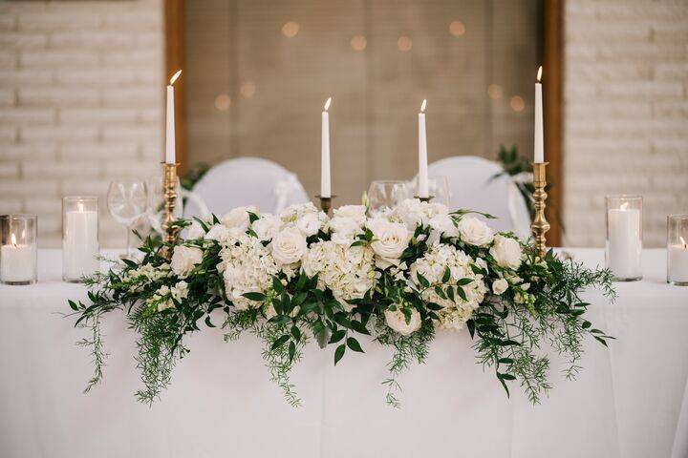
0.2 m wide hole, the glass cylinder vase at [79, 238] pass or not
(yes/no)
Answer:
yes
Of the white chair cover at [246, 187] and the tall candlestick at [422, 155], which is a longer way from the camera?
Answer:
white chair cover
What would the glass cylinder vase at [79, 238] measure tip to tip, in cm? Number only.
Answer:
19.8
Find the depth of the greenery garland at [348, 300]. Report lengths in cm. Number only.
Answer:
217.1
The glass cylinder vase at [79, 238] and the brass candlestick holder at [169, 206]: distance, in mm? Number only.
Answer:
231
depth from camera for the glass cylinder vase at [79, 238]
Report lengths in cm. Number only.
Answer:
248.6
